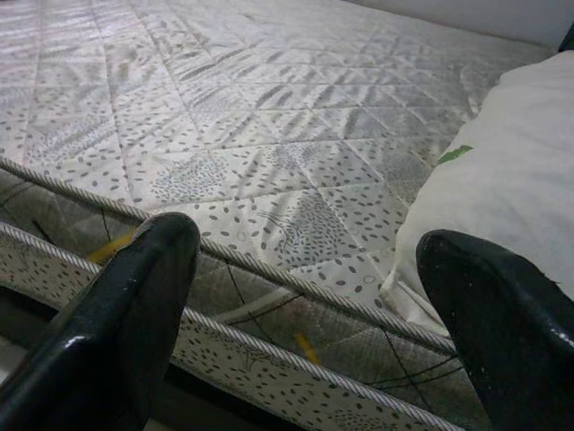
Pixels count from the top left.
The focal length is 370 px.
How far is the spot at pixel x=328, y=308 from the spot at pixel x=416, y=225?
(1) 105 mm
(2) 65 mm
1
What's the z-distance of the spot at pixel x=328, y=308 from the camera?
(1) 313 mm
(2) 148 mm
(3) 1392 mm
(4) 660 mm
1
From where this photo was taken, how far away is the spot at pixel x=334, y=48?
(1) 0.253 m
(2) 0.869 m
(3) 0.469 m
2
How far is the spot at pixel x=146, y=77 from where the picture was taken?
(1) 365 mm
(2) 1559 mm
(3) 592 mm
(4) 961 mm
3
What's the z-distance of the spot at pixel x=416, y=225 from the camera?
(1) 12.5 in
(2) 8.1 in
1
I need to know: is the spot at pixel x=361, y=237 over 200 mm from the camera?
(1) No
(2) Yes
2
